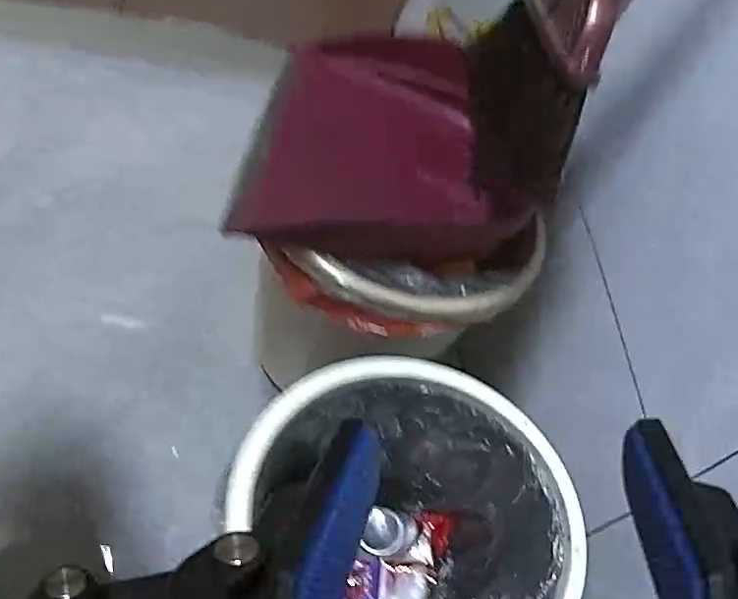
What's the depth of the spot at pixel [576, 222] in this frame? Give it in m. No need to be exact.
Around 0.57 meters.
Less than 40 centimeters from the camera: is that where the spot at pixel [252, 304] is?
No.
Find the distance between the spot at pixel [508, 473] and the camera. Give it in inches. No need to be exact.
Around 18 inches.
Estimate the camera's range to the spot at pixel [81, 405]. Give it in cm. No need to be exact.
Around 61 centimeters.
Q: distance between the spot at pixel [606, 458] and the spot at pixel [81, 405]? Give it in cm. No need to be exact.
Around 54 centimeters.
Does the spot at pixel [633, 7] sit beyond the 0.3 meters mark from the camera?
Yes.
